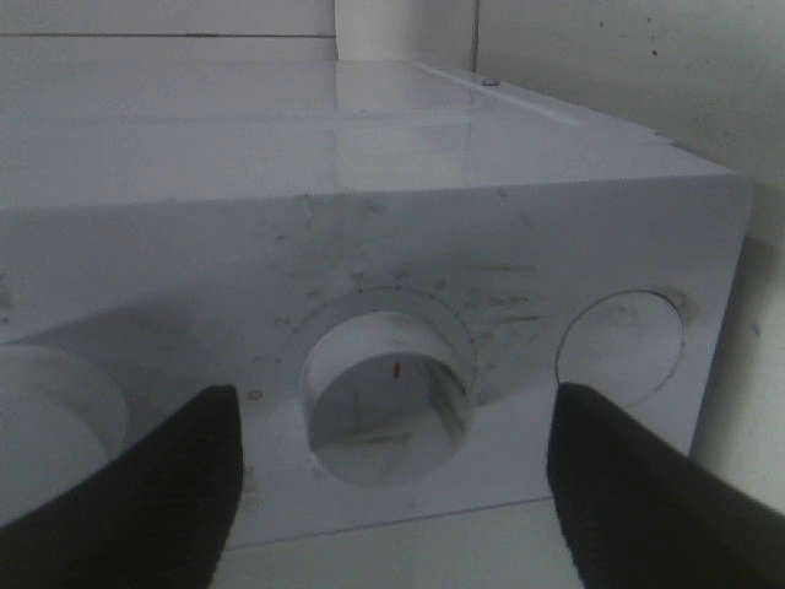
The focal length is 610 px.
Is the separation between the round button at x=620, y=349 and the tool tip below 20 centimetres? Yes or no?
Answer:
yes
